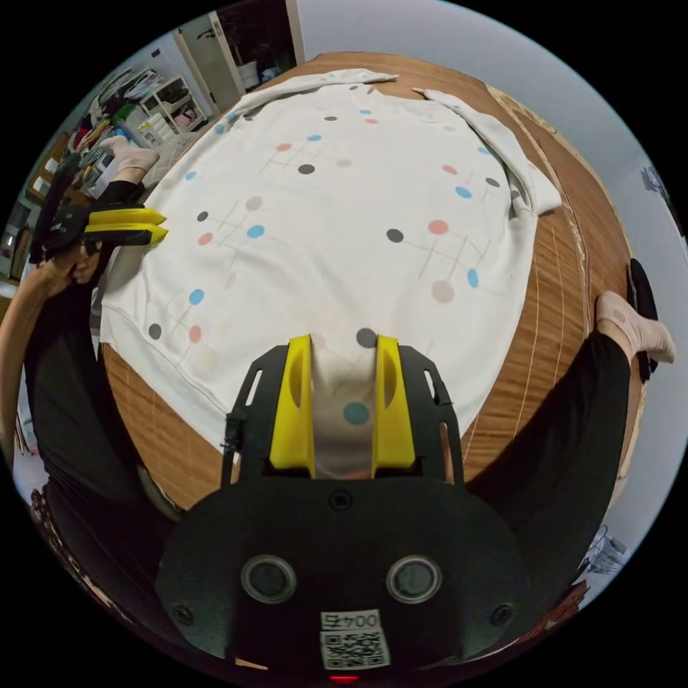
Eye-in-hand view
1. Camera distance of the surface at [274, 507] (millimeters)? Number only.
43
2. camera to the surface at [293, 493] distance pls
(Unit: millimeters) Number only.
47
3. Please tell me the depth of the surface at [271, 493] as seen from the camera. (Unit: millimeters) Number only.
46
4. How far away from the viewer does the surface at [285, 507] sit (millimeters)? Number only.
43
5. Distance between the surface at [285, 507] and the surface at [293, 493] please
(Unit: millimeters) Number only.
5
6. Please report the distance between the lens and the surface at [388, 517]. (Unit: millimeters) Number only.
42
